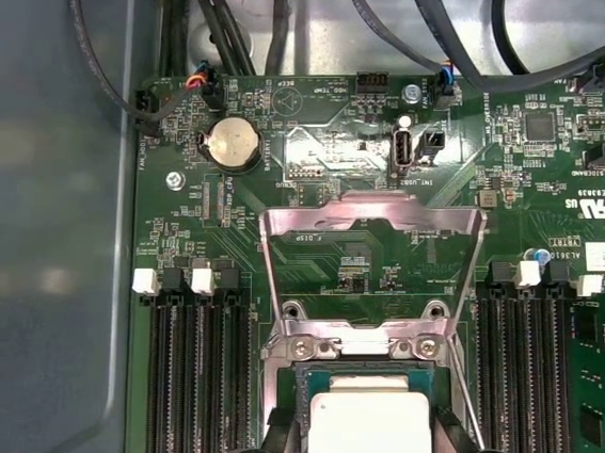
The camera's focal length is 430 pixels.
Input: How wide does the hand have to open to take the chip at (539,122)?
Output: Around 1.1 centimetres across.
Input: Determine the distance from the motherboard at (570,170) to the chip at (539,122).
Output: My estimate is 2.3 centimetres.
